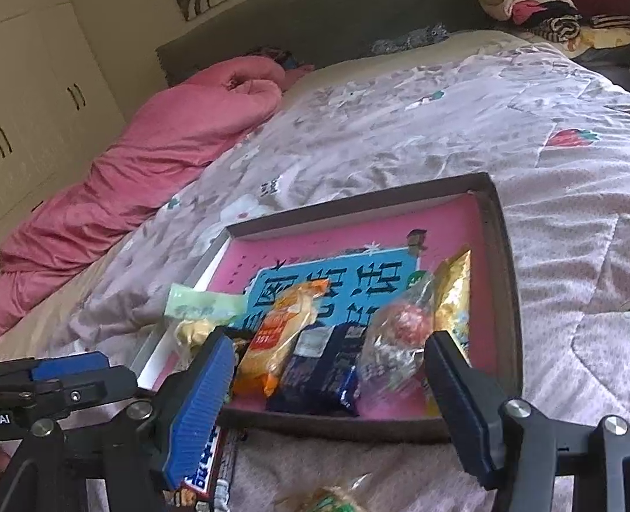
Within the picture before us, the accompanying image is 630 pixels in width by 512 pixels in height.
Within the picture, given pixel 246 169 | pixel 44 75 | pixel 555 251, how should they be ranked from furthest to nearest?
pixel 44 75 → pixel 246 169 → pixel 555 251

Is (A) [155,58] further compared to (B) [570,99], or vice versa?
(A) [155,58]

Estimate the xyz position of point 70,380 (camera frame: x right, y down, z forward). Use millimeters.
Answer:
(-126, 65, 146)

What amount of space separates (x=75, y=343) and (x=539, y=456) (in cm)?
53.1

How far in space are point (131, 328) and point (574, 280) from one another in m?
0.455

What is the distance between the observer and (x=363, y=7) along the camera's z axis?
1643 millimetres

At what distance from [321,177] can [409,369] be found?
1.270ft

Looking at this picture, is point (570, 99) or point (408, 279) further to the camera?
point (570, 99)

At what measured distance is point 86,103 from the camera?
227.7 centimetres

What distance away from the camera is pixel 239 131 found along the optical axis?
3.046ft

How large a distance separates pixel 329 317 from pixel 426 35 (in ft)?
5.360

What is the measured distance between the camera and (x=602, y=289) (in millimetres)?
187

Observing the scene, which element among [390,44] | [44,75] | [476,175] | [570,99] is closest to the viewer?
[476,175]

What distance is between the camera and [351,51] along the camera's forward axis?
1793 mm

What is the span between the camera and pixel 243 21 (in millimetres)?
1892

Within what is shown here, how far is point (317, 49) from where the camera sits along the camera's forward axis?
1843 millimetres

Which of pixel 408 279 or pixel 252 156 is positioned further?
pixel 252 156

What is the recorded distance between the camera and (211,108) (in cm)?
83.4

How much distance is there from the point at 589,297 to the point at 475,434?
0.189 meters

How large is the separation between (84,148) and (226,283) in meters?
2.687

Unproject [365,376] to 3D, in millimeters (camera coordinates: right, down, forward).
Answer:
(26, 63, 179)

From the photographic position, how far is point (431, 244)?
29.1cm

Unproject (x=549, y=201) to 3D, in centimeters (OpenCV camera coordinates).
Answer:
(20.6, -4.6, 26.6)
